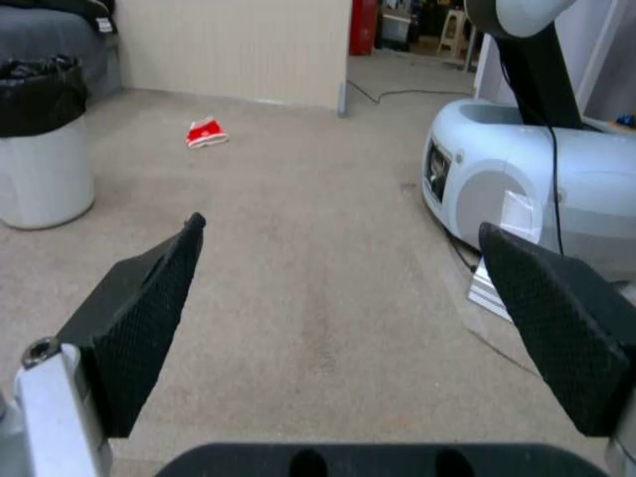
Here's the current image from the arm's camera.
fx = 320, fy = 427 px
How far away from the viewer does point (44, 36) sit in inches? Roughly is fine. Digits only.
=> 46
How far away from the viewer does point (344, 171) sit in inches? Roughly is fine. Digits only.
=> 45
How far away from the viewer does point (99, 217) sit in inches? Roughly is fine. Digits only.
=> 32
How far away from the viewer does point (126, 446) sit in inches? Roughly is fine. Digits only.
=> 16
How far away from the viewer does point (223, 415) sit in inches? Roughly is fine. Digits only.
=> 18
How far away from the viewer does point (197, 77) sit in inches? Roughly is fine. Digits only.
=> 68
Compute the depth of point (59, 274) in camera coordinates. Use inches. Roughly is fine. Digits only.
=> 26
